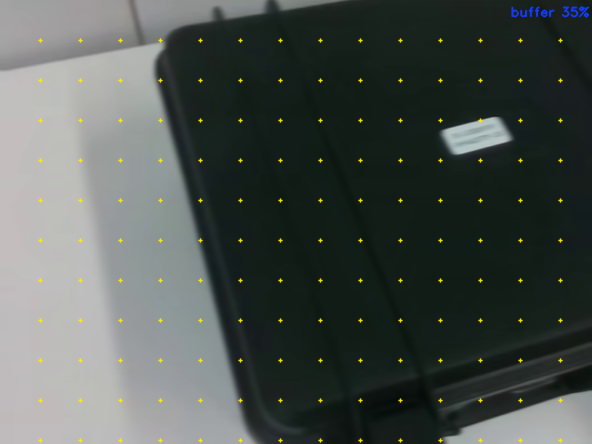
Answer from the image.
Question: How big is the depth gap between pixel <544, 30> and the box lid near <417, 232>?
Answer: 58 millimeters.

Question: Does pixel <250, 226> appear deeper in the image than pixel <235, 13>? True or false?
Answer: False.

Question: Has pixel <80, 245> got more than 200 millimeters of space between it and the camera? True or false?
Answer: True.

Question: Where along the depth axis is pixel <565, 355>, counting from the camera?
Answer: 228 millimeters.

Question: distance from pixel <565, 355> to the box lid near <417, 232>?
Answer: 76 millimeters.

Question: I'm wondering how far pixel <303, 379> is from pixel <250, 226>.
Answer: 67 millimeters.

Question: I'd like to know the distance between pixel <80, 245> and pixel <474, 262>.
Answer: 238 millimeters.

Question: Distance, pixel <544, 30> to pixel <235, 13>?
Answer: 236 millimeters.

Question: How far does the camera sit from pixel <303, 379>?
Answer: 210 millimeters.

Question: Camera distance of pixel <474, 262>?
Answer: 232 millimeters.

